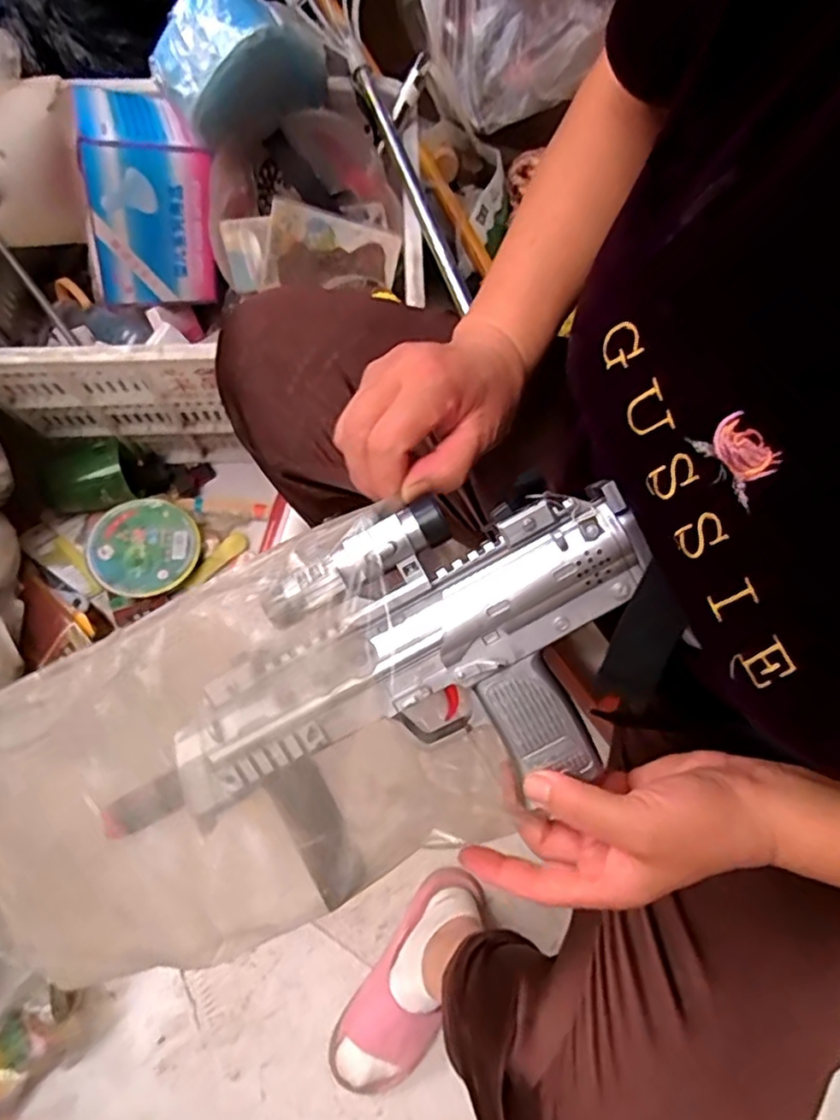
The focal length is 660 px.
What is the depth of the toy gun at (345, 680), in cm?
33.9
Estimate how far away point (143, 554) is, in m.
0.85
